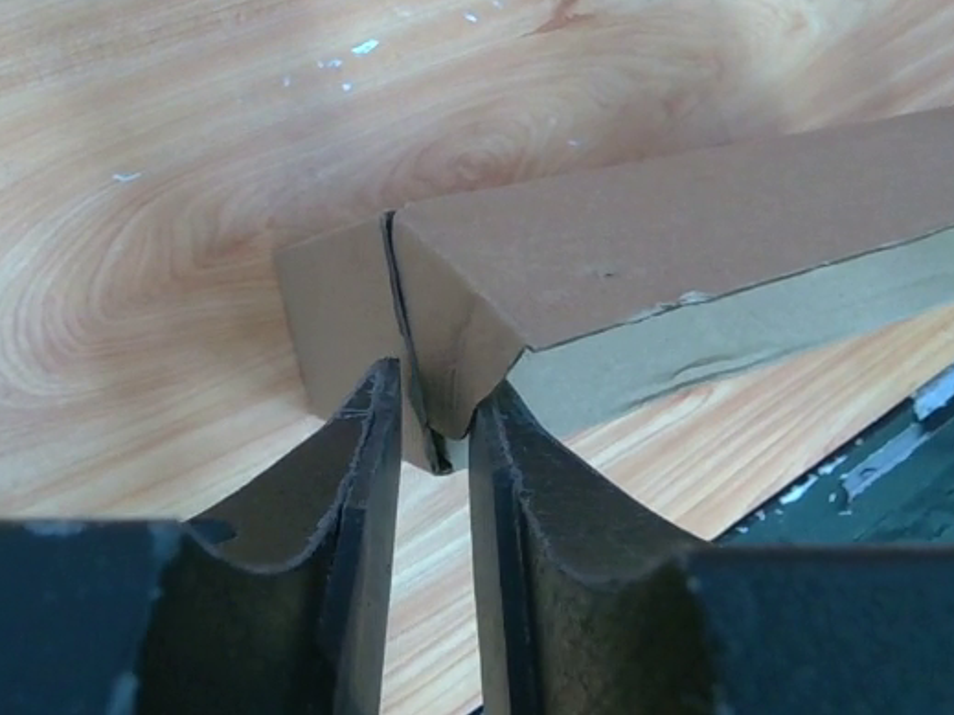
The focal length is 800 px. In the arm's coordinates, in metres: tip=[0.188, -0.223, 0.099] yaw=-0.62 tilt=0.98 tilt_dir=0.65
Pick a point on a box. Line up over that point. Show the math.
Box: pixel (607, 285)
Going straight down, the gripper lands at: (433, 378)
Gap right in the image: about 0.023 m
Gap up in the image: about 0.018 m
Image right, in the arm's axes = (cos(yaw), sin(yaw)) = (cos(-0.62), sin(-0.62)) = (0.814, -0.581)
Image up, in the arm's axes = (-sin(yaw), cos(yaw)) = (0.581, 0.814)
Move = gap right * image right + gap up * image up = 0.023 * (0.814, -0.581) + 0.018 * (0.581, 0.814) = (0.029, 0.001) m
Goal = tip + move = (0.188, -0.223) + (0.029, 0.001) = (0.217, -0.222) m
Distance to move = sqrt(0.029^2 + 0.001^2) = 0.029 m
Lined up already (within 0.02 m)? 0.029 >= 0.02, so no
